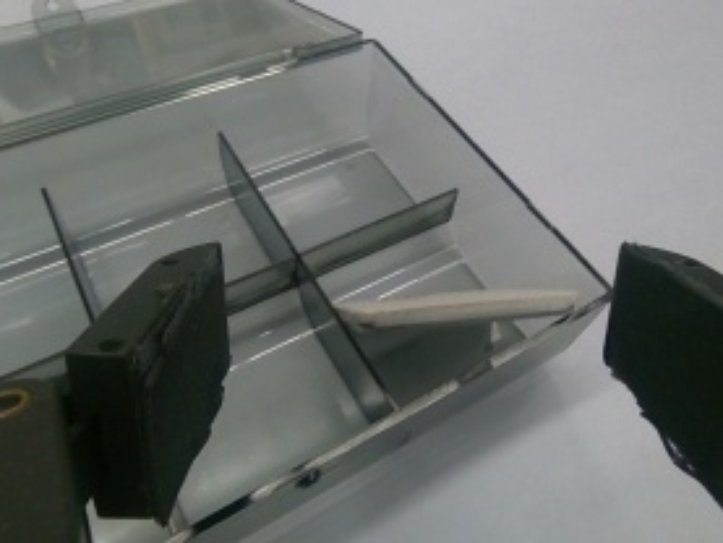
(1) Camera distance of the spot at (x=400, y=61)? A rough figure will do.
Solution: 27 cm
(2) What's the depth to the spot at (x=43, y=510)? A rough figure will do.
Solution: 5 cm
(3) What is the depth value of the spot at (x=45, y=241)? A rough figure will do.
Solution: 19 cm
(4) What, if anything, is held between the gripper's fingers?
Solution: The gripper isn't holding anything; its fingers are wide open.
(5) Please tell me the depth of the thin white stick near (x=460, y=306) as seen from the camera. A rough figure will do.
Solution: 14 cm
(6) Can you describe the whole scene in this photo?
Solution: An open, see-through plastic box with a hinged lid and internal dividers sits on a plain pale surface. A thin, off-white stick-like object rests in one of its compartments, and the other visible compartments look empty. Two dark gripper fingers reach in from the left and right sides of the view.
